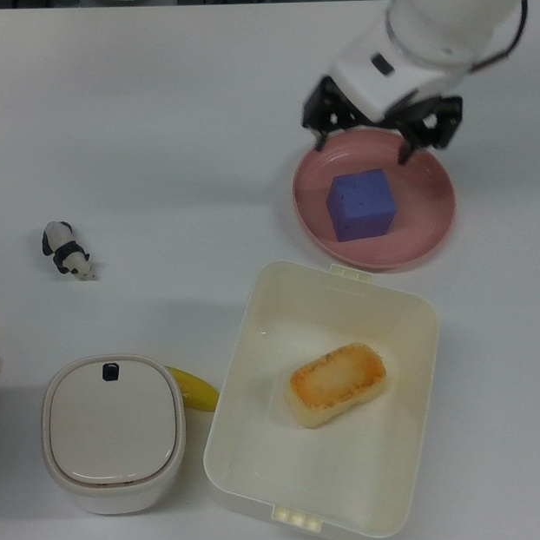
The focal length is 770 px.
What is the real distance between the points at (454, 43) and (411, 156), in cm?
23.4
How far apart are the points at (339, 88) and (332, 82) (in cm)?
0.9
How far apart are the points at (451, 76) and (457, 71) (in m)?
0.007
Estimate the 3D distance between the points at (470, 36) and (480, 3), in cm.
4.2
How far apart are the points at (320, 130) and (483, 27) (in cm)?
23.3
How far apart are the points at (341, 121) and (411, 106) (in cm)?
9.3
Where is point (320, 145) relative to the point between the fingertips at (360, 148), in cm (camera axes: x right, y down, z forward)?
-4.7, 0.0, -1.8
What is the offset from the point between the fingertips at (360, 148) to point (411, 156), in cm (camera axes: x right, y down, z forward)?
5.2, 1.1, -1.2
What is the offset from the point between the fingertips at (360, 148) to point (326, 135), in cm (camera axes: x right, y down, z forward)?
-4.4, -0.7, -3.9
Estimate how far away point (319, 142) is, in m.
0.829
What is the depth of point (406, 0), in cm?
61.0
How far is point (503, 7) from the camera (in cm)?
56.9
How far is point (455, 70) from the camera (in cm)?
64.1
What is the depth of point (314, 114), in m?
0.774
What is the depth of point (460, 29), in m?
0.591
